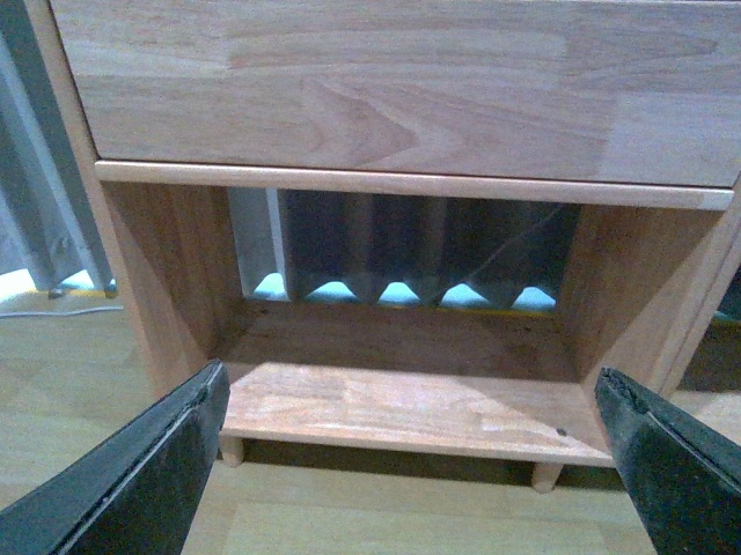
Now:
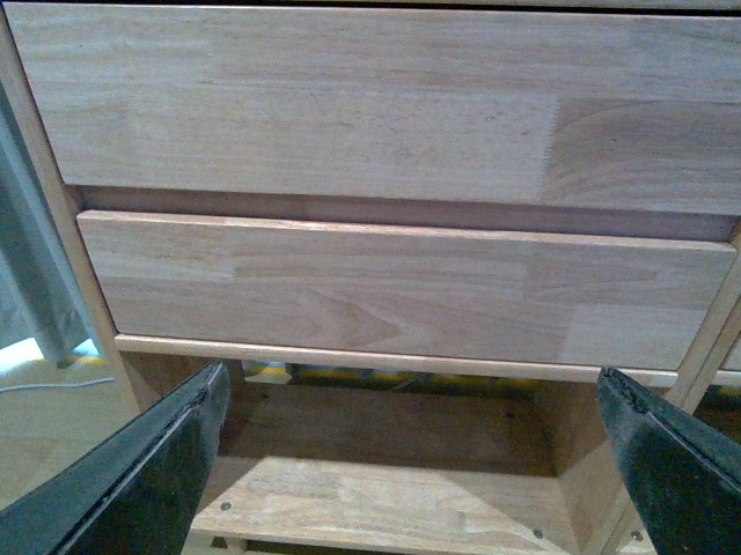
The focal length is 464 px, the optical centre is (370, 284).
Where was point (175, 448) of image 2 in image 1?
on the gripper
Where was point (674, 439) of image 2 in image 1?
on the gripper
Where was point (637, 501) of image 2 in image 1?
on the gripper
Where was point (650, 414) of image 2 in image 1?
on the gripper
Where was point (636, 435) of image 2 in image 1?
on the gripper
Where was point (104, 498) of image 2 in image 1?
on the gripper
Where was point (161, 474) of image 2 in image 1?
on the gripper
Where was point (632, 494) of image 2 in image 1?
on the gripper
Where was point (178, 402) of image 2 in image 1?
on the gripper
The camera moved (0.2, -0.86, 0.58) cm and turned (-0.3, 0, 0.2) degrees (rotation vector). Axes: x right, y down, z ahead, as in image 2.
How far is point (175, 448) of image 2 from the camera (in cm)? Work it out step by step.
Match in image 1: it moves with the camera, so can't triangulate
Depth by eye ≈ 7.8 cm
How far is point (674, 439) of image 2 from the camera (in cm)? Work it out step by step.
Match in image 1: it moves with the camera, so can't triangulate
Depth by eye ≈ 7.8 cm
